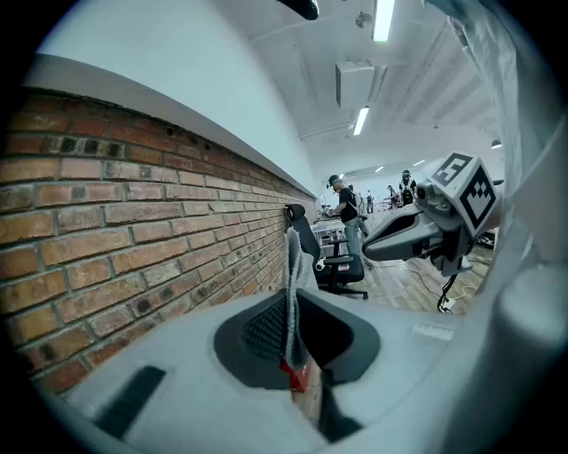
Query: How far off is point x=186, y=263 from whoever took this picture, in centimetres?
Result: Approx. 36.8 centimetres
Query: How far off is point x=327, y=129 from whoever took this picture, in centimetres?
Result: Approx. 268.7 centimetres
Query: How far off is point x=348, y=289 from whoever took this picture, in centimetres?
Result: Approx. 128.1 centimetres
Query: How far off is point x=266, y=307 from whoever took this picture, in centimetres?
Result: Approx. 7.6 centimetres
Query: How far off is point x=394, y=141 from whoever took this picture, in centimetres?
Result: Approx. 291.0 centimetres
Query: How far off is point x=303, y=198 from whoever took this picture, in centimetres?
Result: Approx. 251.7 centimetres
